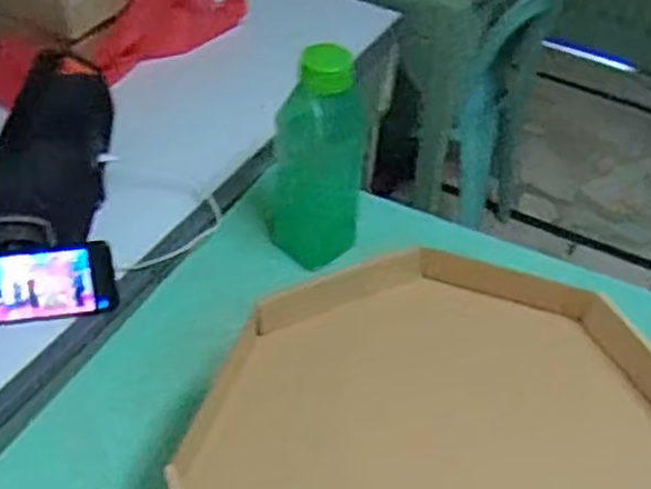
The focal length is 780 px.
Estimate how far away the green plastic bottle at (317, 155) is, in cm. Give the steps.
Edge pixels: (327, 42), (310, 269)
Physical size ≈ 24.5 cm
Size in pixels = sqrt((327 - 310)^2 + (269 - 42)^2) = 228 px
Distance from the camera = focal length * physical size / size in pixels = 780 * 24.5 / 228 = 83.8 cm
